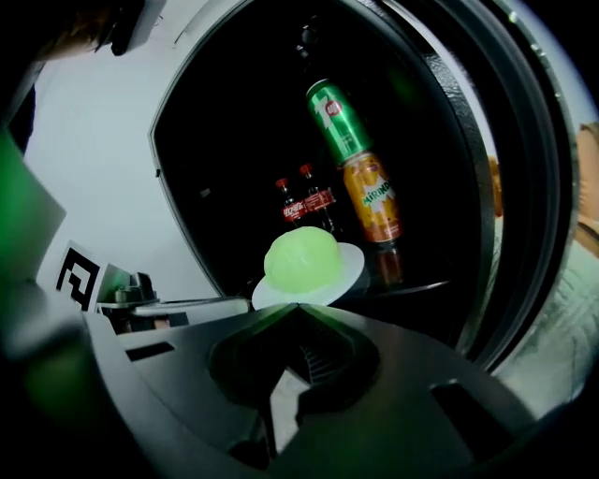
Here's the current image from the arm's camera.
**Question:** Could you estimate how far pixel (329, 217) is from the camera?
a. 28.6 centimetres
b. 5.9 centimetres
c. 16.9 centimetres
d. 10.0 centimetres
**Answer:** a

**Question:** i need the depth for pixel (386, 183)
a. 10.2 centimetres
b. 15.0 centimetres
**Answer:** b

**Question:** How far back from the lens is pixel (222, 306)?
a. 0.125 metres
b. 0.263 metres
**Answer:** a

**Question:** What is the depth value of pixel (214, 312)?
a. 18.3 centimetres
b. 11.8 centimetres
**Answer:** b

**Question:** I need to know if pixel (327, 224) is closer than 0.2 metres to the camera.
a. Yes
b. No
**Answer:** b

